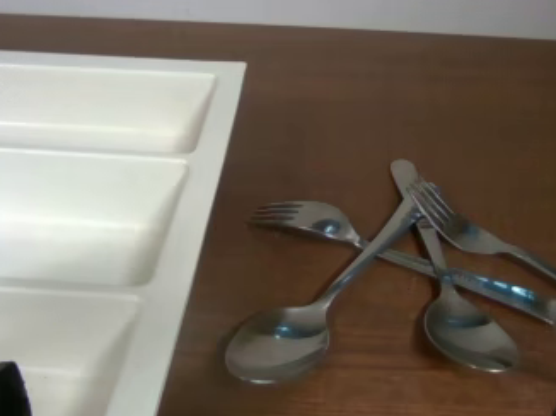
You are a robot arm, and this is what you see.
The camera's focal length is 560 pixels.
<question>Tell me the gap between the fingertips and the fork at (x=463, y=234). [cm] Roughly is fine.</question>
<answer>27</answer>
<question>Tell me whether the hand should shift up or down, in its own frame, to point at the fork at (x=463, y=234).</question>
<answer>down</answer>
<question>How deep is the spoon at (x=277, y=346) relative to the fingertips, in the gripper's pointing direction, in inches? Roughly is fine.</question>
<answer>5</answer>
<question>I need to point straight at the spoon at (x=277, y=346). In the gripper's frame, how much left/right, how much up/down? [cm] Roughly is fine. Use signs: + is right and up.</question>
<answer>-1, -10</answer>
